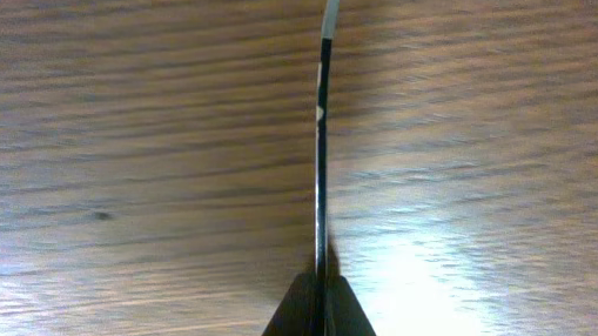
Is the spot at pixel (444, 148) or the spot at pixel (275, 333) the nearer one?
Pretty sure it's the spot at pixel (275, 333).

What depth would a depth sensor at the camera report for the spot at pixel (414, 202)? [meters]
0.091 m from the camera.

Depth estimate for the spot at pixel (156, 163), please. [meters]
0.087 m.

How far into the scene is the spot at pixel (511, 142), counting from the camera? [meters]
I'd estimate 0.086 m.

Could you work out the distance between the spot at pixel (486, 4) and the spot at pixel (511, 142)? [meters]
That's roughly 0.032 m.

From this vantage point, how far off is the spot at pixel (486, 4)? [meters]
Somewhere near 0.076 m.

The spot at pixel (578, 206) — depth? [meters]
Looks like 0.092 m.

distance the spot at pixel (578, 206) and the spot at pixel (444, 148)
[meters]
Roughly 0.039 m.

